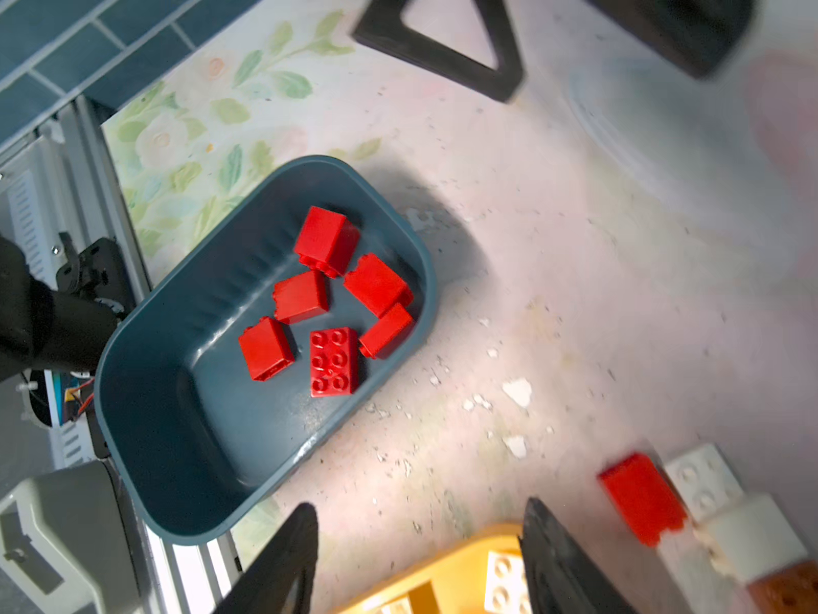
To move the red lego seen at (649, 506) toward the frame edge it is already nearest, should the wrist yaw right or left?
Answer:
left
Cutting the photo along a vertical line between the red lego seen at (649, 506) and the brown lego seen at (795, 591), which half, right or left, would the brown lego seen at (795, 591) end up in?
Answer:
right
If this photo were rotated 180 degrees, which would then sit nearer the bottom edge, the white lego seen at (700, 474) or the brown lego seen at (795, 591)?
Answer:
the white lego
